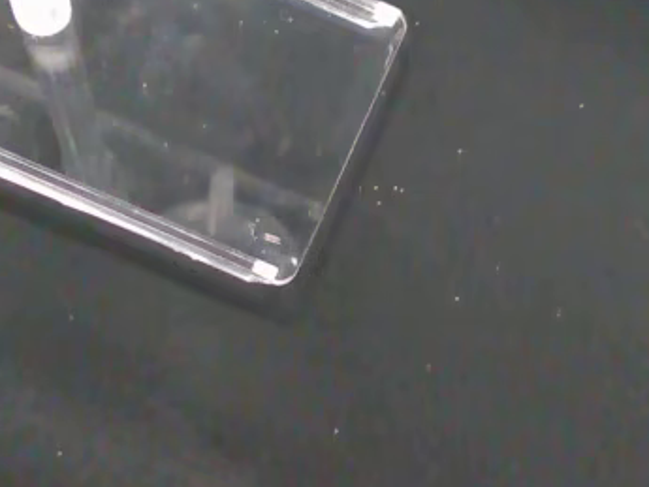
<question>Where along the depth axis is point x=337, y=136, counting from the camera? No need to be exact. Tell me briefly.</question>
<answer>Point x=337, y=136 sits about 13 inches away.</answer>
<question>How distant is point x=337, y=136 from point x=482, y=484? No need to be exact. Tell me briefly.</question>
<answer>Roughly 4 inches in a straight line.</answer>
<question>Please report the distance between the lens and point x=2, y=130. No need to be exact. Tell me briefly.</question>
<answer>Point x=2, y=130 sits about 13 inches away.</answer>
